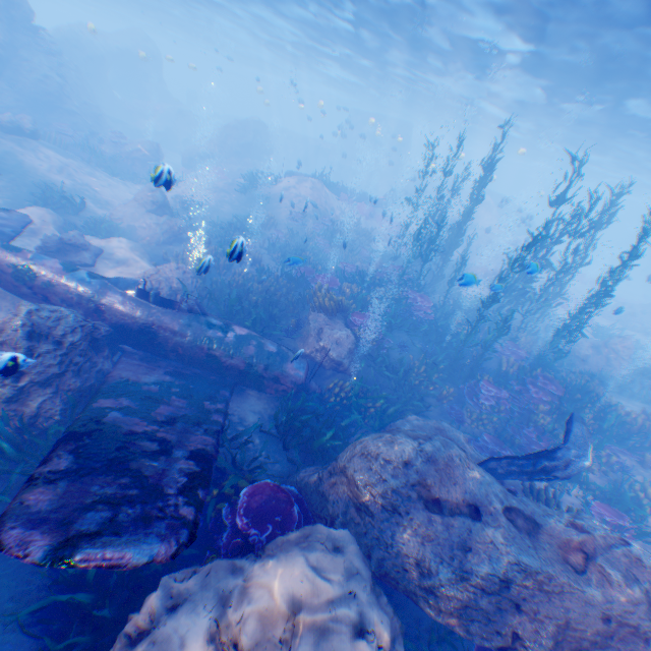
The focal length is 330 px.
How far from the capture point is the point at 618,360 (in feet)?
57.1

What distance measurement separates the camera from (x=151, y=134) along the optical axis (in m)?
34.1

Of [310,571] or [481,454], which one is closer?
[310,571]

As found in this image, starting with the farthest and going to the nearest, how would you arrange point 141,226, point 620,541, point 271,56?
point 271,56 → point 141,226 → point 620,541

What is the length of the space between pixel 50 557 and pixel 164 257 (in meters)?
13.0

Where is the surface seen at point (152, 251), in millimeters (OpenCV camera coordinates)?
(-7676, -3264, 14406)

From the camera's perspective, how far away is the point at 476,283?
7.41 m

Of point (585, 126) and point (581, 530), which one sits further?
point (585, 126)

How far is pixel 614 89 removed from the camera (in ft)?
55.9

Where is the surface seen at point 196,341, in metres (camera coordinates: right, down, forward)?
(-3.28, 0.40, 8.30)

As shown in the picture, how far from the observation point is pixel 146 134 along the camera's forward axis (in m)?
33.8

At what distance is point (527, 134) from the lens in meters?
34.8

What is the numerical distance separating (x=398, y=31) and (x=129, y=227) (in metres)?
18.7

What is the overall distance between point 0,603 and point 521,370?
14.5 metres

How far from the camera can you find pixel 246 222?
19.2 m

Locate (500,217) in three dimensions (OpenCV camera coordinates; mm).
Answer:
(22102, -13645, 41000)

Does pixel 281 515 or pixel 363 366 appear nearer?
pixel 281 515

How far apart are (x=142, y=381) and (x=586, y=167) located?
5614 centimetres

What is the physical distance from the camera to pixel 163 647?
352cm

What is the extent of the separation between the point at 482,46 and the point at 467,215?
9.68m

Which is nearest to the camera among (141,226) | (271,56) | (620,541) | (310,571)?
(310,571)

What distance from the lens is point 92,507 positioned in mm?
3502

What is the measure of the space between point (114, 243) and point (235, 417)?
8.93 metres
